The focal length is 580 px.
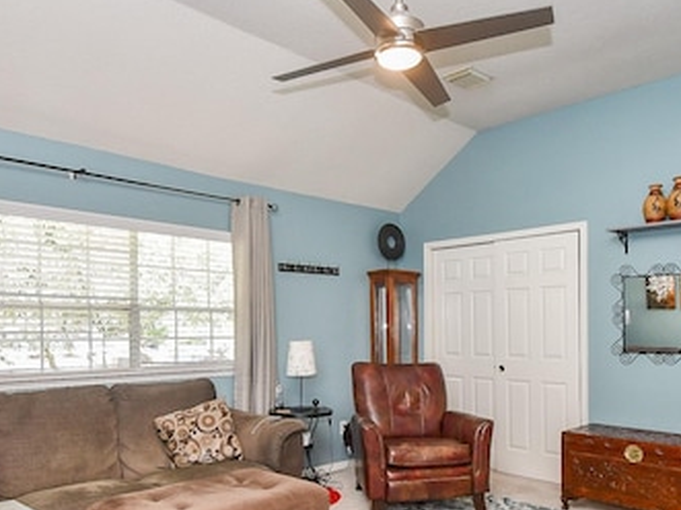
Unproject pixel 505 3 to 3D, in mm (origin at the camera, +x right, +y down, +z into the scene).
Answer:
(888, -1327, 3214)

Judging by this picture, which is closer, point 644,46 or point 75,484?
point 75,484

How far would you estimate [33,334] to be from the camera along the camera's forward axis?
11.9ft

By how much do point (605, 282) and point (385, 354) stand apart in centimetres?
204

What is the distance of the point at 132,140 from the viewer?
13.2 feet

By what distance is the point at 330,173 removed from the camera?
16.6ft

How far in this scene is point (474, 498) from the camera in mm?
3663

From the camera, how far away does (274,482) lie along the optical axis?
284cm

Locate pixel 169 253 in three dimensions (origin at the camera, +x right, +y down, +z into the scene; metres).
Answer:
(-1.22, 0.01, 4.31)

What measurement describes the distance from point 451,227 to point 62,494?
384cm

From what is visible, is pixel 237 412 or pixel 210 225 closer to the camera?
pixel 237 412

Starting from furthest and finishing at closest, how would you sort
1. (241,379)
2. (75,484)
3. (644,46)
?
(241,379) > (644,46) > (75,484)

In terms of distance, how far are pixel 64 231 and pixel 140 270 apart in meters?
0.54

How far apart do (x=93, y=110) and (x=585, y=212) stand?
3.51 m

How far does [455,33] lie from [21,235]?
2.79 metres

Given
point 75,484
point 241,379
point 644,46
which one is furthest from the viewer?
point 241,379

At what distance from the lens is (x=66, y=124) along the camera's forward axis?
12.3 feet

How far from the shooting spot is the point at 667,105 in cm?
410

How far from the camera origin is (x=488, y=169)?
5.22m

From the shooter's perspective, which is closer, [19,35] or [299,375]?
[19,35]

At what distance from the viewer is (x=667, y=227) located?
156 inches

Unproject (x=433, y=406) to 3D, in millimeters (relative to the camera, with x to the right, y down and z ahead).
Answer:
(707, 1151, 4275)

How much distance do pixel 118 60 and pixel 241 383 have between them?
7.49ft
